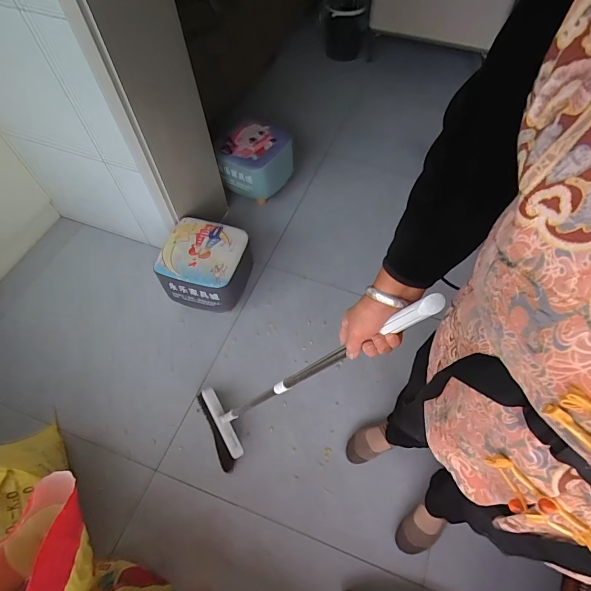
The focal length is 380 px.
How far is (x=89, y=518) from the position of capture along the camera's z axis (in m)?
1.053

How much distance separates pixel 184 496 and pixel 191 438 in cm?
15.9

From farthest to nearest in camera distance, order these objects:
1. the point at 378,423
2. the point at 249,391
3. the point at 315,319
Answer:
the point at 315,319
the point at 249,391
the point at 378,423

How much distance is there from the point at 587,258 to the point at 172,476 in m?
1.180

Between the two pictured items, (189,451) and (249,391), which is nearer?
(189,451)

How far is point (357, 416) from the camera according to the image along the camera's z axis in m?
1.140

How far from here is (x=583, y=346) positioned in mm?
165

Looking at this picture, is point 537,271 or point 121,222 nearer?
point 537,271

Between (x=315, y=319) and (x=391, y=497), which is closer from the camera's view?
(x=391, y=497)

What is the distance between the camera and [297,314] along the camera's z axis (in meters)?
1.357

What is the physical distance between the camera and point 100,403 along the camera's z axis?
1228 mm

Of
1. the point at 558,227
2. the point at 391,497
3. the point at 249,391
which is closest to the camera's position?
the point at 558,227

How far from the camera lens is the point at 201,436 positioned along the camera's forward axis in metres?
1.127

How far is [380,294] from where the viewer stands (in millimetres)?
464

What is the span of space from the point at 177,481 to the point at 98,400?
388 millimetres

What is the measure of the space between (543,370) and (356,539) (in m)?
1.014

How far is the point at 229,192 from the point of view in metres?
1.623

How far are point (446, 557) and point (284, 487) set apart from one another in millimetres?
467

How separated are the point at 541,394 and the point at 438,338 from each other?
0.265m

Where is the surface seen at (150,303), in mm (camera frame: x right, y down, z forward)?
(-517, 31, 1366)

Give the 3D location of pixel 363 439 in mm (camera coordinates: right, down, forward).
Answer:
(200, 428, 1084)

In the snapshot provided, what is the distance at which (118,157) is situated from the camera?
1.141 m

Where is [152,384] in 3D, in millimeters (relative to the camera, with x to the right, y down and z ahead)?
(-469, 295, 1245)
